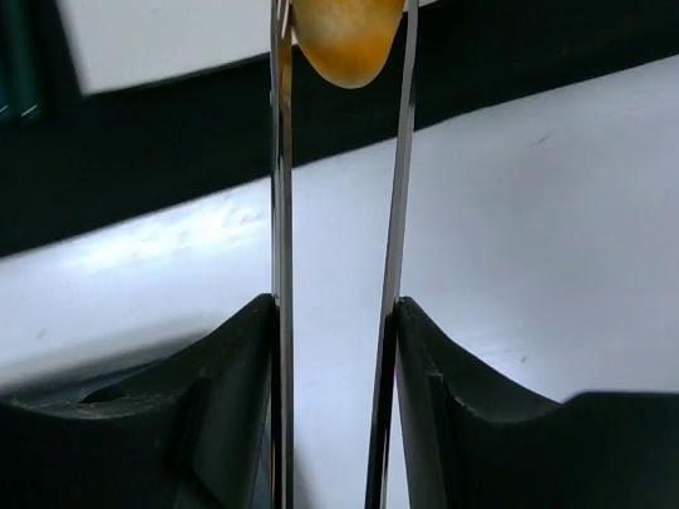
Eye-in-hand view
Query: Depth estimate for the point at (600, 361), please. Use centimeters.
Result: 31.2 cm from the camera.
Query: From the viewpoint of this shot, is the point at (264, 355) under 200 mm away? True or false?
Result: true
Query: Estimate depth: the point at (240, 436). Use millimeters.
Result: I'd say 102 mm.
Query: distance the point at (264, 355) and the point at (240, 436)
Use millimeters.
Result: ~26 mm
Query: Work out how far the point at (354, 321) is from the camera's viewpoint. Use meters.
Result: About 0.315 m.
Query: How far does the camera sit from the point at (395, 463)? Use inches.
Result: It's about 13.0 in away.
